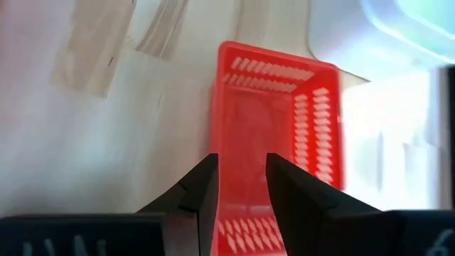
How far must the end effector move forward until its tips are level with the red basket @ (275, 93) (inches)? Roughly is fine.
The approach depth from the fingertips to the red basket is about 5 inches.
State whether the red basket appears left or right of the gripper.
The lateral correction needed for the red basket is to the right.
